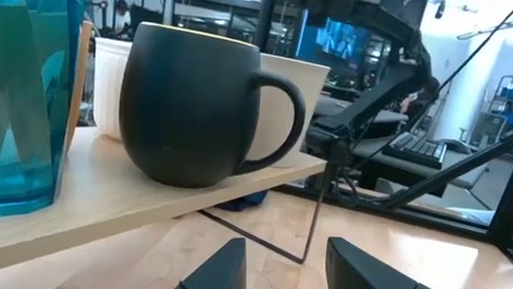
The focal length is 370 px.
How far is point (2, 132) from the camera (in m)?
0.181
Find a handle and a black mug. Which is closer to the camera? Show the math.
Handle: at (265, 79), depth ≈ 25.6 cm
Black mug: at (195, 77), depth ≈ 23.0 cm
Depths: 23.0 < 25.6
Closer: black mug
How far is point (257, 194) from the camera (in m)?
0.683
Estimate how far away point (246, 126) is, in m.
0.264
